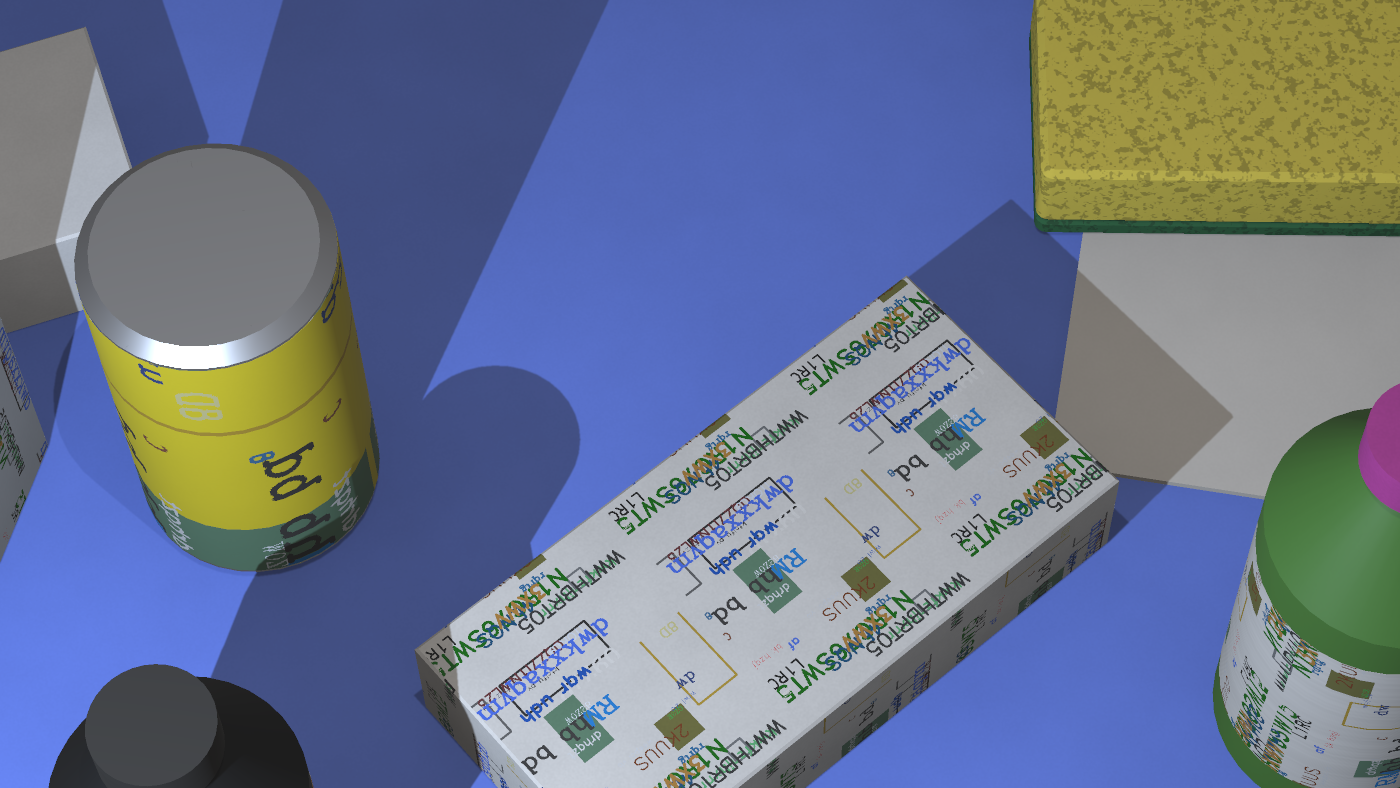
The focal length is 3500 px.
Tell me how far it is between the box near (779, 573) and the can near (231, 354). 15.9 centimeters
i need the depth for the can near (231, 354) 86.1 centimeters
How far do you reckon pixel (1345, 402) is from pixel (780, 639)? 18.7 centimeters
